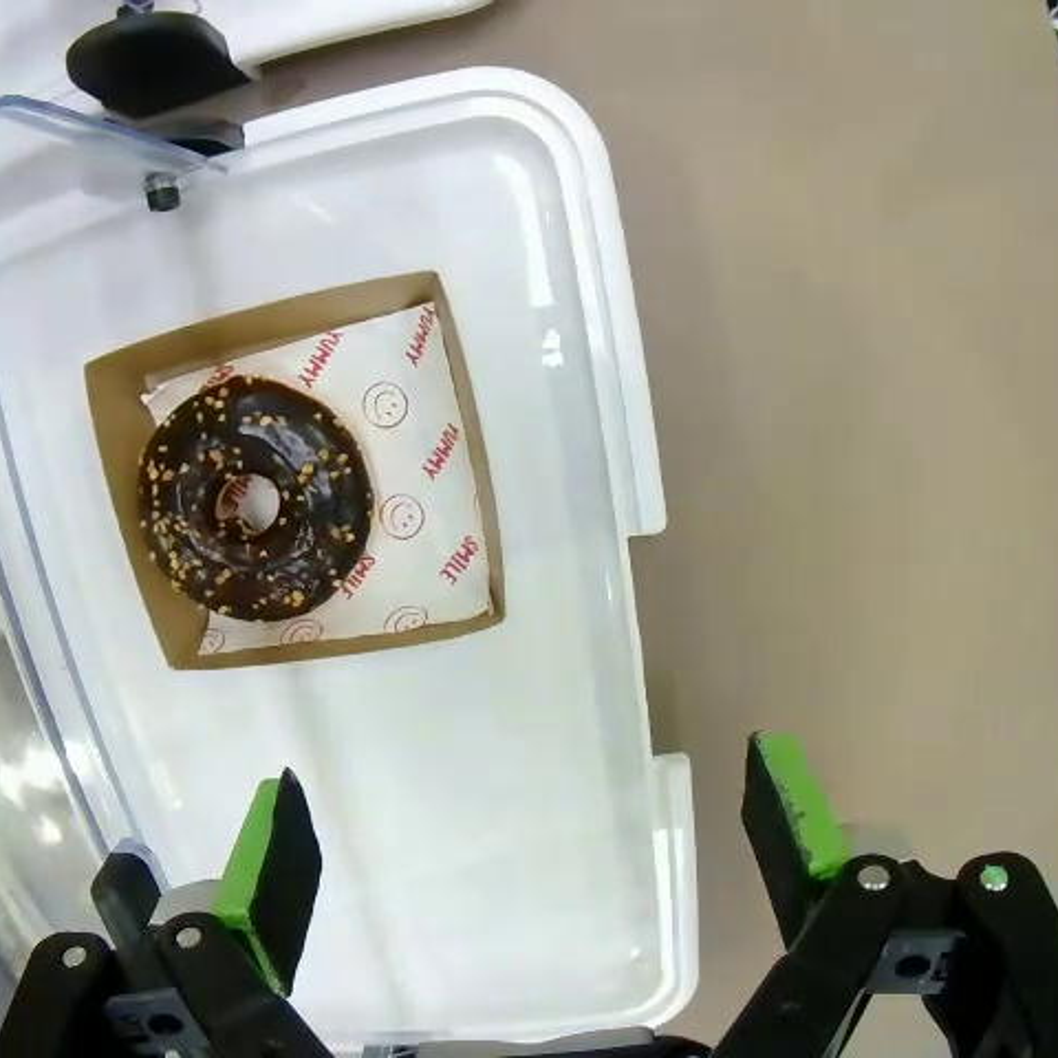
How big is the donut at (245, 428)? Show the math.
Physical size ~ 9.3 cm
Edge pixels: (255, 378), (255, 620)
Size in pixels = 620 - 378 = 242 px
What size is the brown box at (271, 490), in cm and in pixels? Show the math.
Physical size ~ 14.8 cm
Edge pixels: (116, 526), (482, 442)
Size in pixels = sqrt((482 - 116)**2 + (526 - 442)**2) = 376 px
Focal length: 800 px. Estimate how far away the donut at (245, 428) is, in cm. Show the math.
Depth = focal length * physical size / size in pixels = 800 * 9.3 / 242 = 30.7 cm
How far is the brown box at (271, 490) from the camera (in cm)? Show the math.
Depth = focal length * physical size / size in pixels = 800 * 14.8 / 376 = 31.5 cm
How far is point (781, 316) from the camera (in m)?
0.290
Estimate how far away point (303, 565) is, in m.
0.297
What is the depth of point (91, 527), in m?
0.332
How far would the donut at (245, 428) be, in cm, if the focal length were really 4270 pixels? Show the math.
Depth = focal length * physical size / size in pixels = 4270 * 9.3 / 242 = 164.1 cm
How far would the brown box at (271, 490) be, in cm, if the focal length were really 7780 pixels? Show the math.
Depth = focal length * physical size / size in pixels = 7780 * 14.8 / 376 = 306.2 cm
